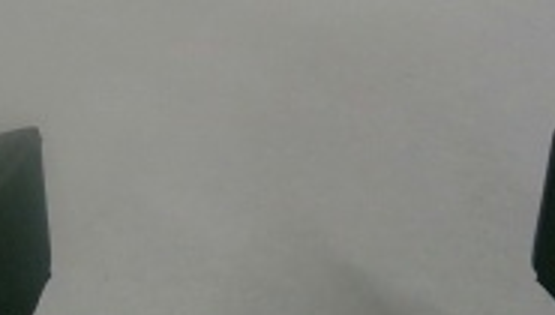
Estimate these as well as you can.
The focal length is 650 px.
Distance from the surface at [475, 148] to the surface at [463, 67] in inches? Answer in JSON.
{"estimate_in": 1.0}
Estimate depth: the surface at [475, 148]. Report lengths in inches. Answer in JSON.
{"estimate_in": 6.2}
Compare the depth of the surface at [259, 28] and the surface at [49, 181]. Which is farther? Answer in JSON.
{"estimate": "surface at [259, 28]"}
